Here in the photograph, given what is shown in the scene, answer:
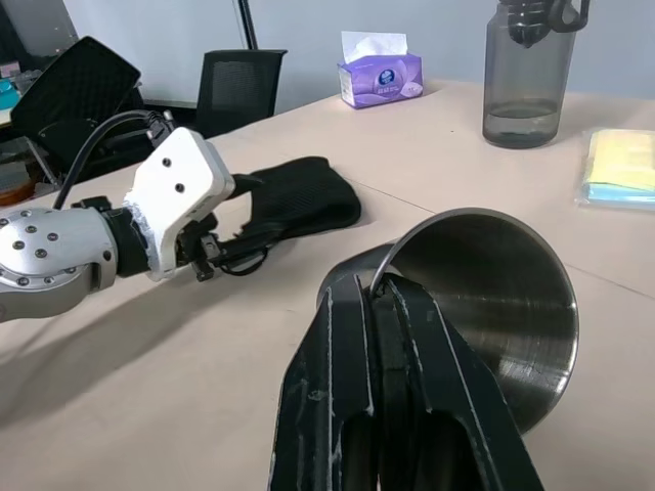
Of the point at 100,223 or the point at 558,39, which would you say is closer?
the point at 100,223

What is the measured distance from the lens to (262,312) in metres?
0.287

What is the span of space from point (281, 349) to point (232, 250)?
9.9cm

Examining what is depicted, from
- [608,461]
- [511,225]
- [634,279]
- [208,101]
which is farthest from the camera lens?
[208,101]

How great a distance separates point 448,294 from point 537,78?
1.168ft

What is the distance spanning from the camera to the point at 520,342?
4.79 inches

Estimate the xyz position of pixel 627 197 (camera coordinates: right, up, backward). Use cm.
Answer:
(24.2, 3.8, -31.6)

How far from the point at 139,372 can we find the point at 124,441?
4.8 centimetres

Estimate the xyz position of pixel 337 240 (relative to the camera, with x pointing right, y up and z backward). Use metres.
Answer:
(0.013, 0.004, -0.349)

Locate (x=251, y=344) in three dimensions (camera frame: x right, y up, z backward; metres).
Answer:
(-0.046, -0.064, -0.264)

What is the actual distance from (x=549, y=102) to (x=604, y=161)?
0.300 ft

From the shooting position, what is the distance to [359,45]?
2.222 feet

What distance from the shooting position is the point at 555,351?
0.111 m

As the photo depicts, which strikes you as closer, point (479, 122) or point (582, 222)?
point (582, 222)

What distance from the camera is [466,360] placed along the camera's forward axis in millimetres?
64

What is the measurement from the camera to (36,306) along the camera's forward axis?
0.239 m

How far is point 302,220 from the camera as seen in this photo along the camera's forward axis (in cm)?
36.5

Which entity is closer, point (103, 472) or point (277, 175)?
point (103, 472)

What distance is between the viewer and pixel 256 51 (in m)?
1.112

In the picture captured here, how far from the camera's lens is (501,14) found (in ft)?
1.301

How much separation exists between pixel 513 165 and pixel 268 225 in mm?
258

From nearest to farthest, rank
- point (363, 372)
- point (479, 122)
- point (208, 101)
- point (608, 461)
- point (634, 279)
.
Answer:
1. point (363, 372)
2. point (608, 461)
3. point (634, 279)
4. point (479, 122)
5. point (208, 101)

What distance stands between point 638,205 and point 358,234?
8.68 inches
